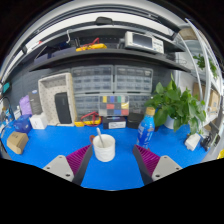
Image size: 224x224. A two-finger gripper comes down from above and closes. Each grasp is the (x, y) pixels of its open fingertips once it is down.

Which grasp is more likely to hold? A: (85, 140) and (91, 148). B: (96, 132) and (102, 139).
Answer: B

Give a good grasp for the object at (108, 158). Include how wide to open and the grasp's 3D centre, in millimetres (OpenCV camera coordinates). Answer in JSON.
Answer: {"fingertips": [[92, 143], [115, 142]], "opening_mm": 90, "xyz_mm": [-33, 122, 318]}

